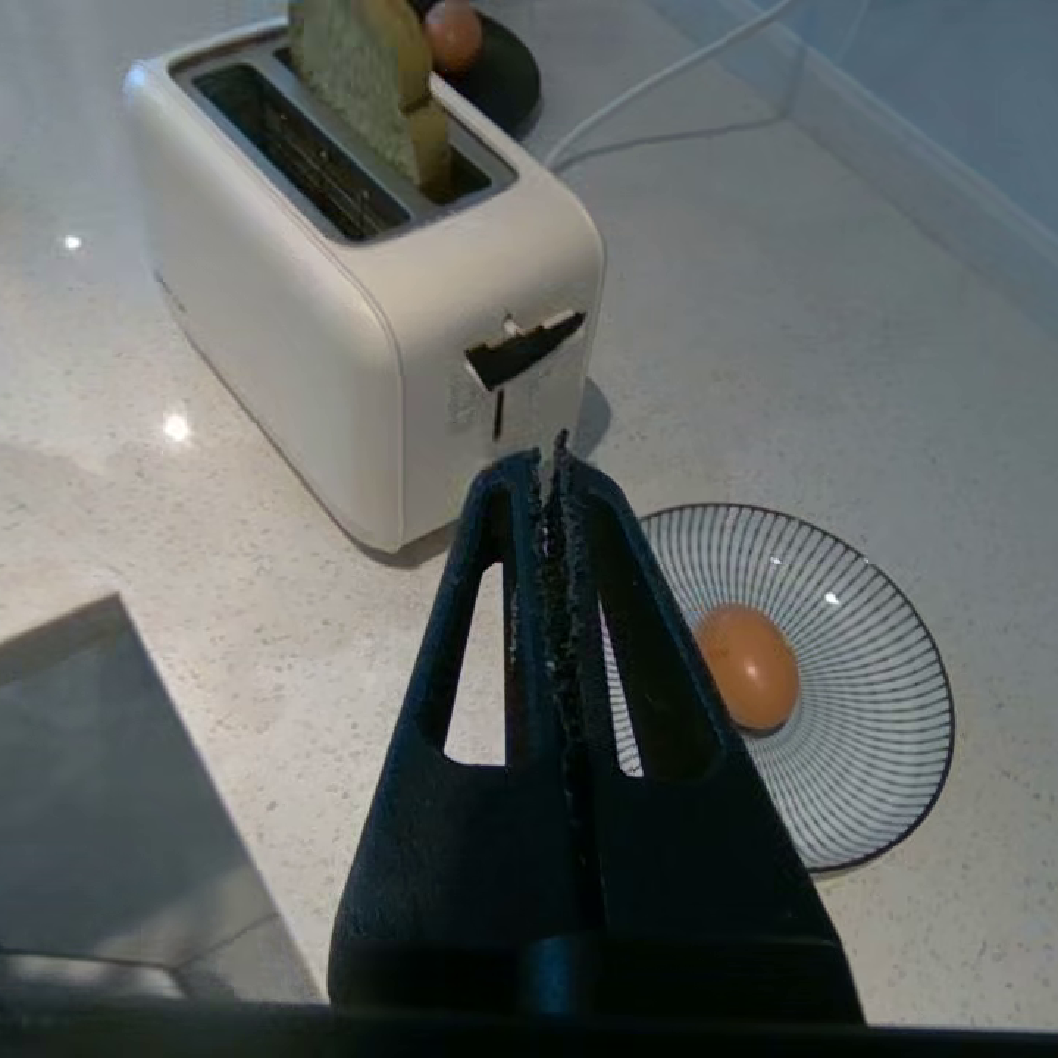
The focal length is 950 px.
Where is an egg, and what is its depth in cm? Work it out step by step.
Pixel: (748, 656)
Endpoints: (722, 605), (782, 725)
Span in pixels = sqrt((782 - 722)^2 + (725 - 605)^2) = 134 px
Real span: about 5.9 cm
Distance from the camera = focal length * real span / span in pixels = 950 * 5.9 / 134 = 41.8 cm
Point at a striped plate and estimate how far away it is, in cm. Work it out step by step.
Pixel: (853, 761)
Endpoints: (750, 507), (906, 833)
Span in pixels = sqrt((906 - 750)^2 + (833 - 507)^2) = 361 px
Real span: about 16.8 cm
Distance from the camera = focal length * real span / span in pixels = 950 * 16.8 / 361 = 44.2 cm
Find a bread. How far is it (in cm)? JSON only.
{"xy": [396, 108], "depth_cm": 37.0}
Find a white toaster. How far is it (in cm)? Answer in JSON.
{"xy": [382, 310], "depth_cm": 35.1}
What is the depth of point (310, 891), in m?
0.392
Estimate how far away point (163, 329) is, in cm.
55.4
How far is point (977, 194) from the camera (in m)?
0.643
